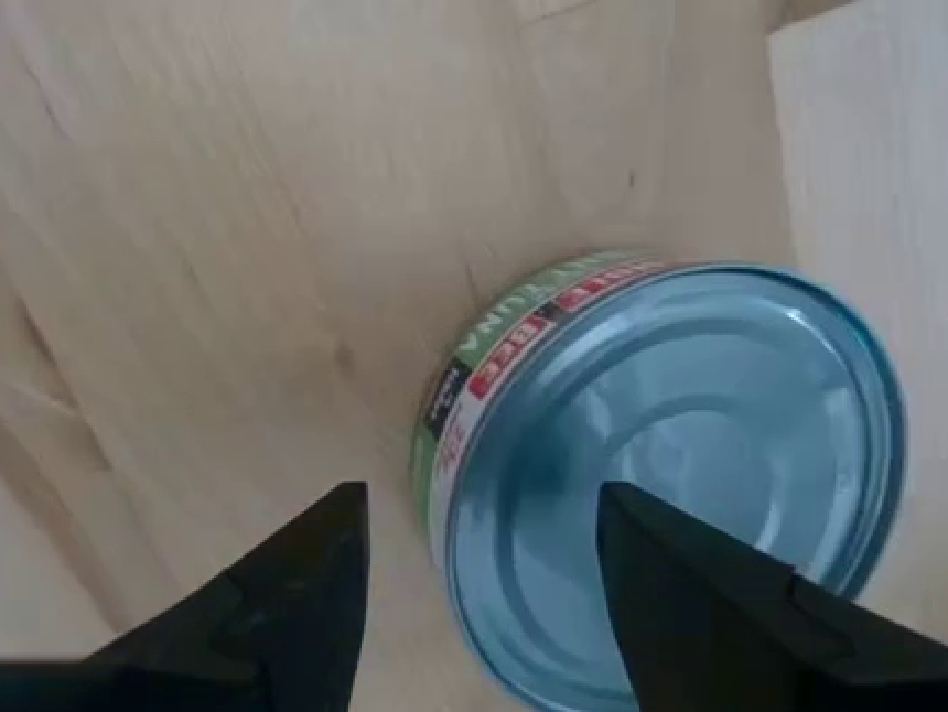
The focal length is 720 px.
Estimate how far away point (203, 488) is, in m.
0.130
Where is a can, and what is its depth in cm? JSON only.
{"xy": [688, 382], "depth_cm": 11.6}
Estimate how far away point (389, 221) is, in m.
0.124
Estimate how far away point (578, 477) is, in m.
0.118
